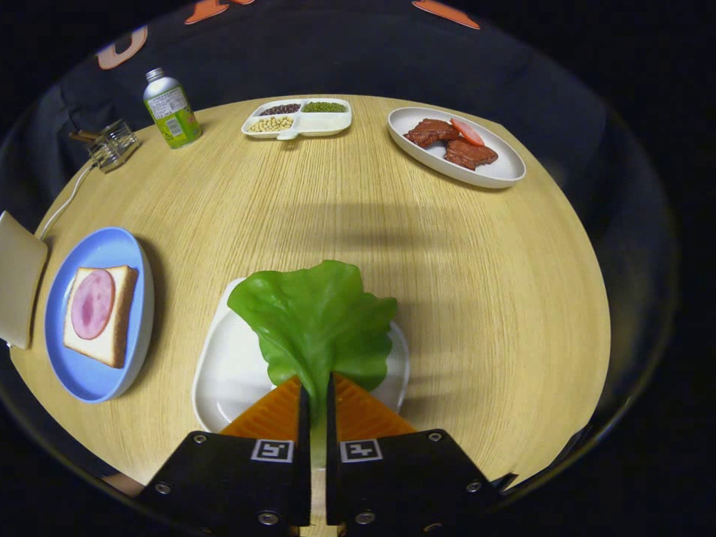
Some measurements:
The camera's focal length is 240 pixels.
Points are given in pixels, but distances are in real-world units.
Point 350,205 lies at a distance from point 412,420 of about 21.9 centimeters.
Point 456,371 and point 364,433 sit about 11.6 centimeters from each other.
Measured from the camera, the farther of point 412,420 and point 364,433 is point 412,420.
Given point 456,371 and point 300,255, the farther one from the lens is point 300,255.
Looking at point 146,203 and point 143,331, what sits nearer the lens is point 143,331.
